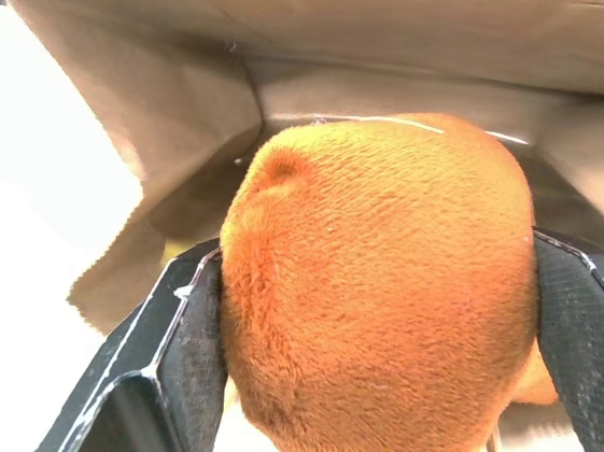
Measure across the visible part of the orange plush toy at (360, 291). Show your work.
True size ≈ 6.2 cm
Edge pixels: (222, 305), (534, 274)
Size in pixels = √((534 − 222)² + (305 − 274)²) = 314 px
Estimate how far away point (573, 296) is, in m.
0.07
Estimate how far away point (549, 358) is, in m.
0.08
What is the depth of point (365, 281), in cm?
7.7
